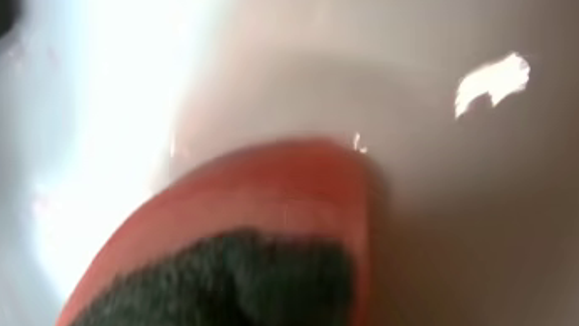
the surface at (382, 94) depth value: 3.3 in.
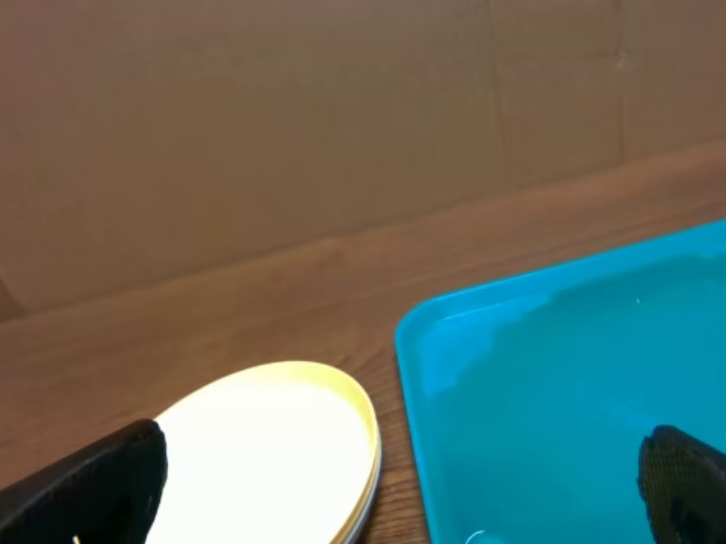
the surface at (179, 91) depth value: 21.8 in.
